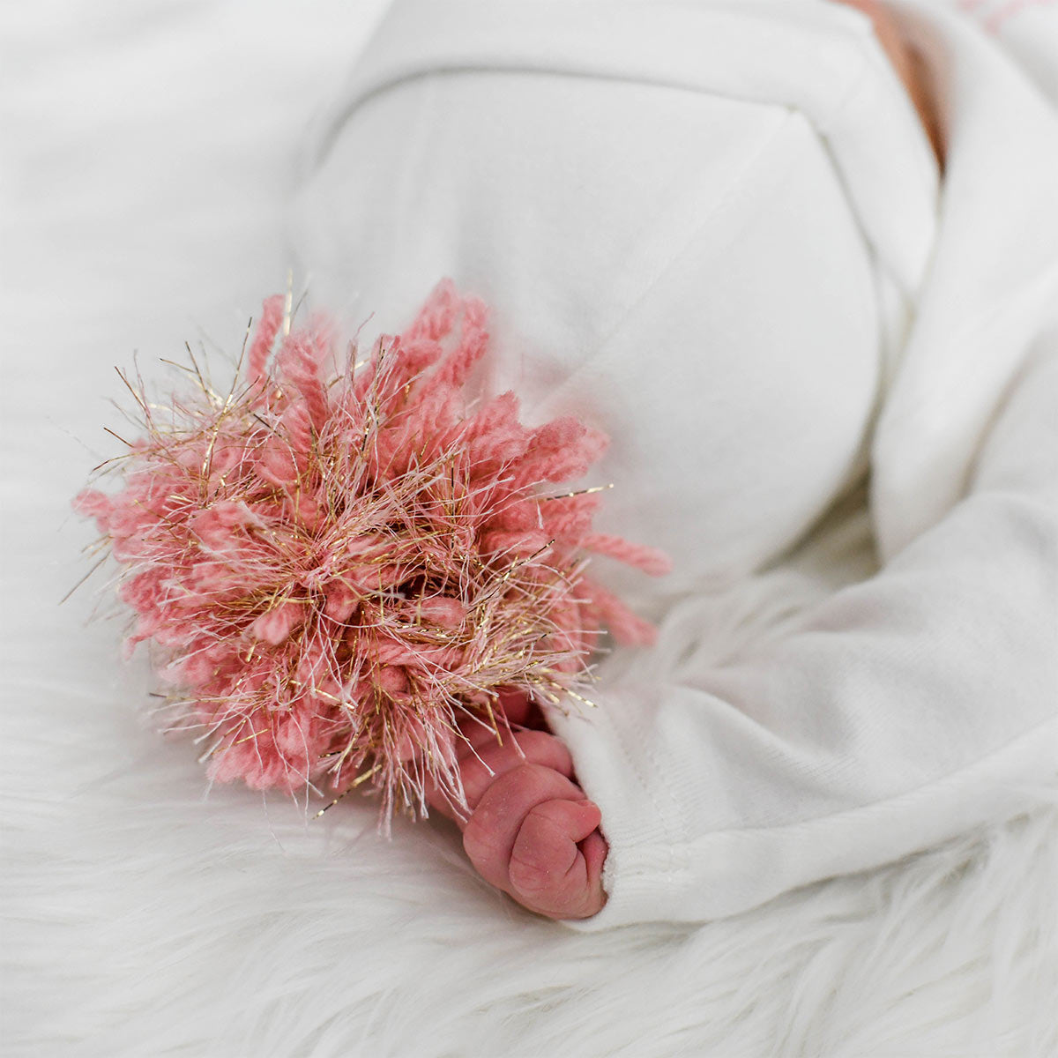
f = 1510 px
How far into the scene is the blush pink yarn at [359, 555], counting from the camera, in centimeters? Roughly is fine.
28 centimeters
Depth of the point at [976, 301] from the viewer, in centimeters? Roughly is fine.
36 centimeters
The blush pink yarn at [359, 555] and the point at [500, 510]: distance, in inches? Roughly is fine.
1 inch
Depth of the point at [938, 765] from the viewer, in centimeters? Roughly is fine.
30 centimeters
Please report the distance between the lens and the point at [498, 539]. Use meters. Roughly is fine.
0.29 meters
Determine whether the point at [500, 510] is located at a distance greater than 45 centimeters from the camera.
No
